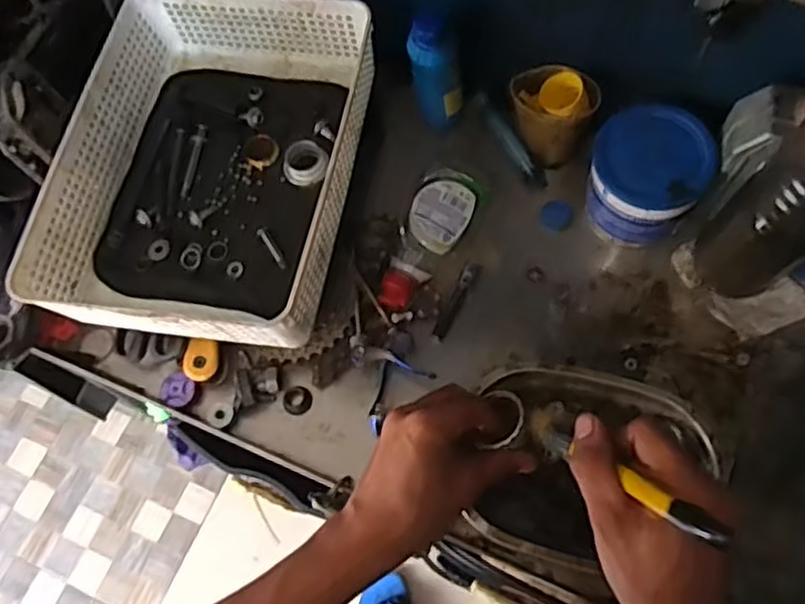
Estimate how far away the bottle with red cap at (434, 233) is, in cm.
65.1
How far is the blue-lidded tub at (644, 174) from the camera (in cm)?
62.6
